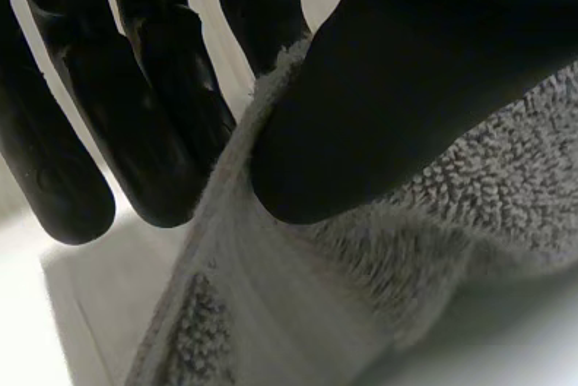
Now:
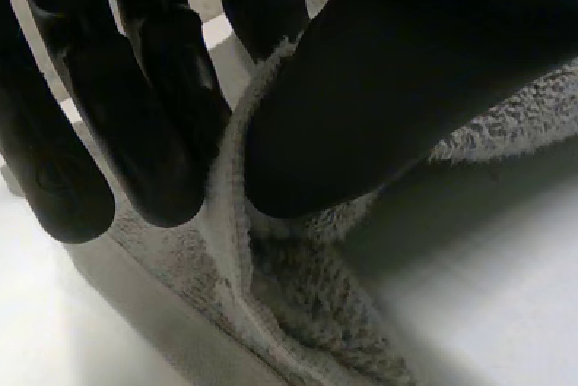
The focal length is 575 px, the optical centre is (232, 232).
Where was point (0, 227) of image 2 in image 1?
out of view
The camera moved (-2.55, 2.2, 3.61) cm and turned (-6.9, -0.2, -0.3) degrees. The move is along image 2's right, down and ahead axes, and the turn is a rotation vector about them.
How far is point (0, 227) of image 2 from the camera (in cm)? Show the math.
In image 1: out of view, so can't triangulate
Estimated depth: about 36.2 cm
